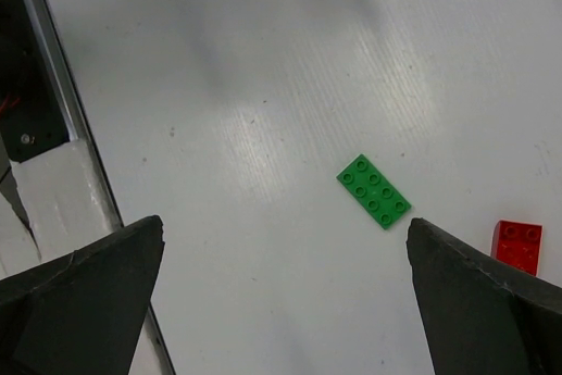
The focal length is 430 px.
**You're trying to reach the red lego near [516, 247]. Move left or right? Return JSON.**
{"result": "right"}

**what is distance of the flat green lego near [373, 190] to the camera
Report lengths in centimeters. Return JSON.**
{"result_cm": 37.5}

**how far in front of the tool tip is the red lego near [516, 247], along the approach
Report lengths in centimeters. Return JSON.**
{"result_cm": 9.3}

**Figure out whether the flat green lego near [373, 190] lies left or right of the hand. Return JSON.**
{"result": "right"}

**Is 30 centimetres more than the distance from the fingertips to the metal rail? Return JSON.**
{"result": false}

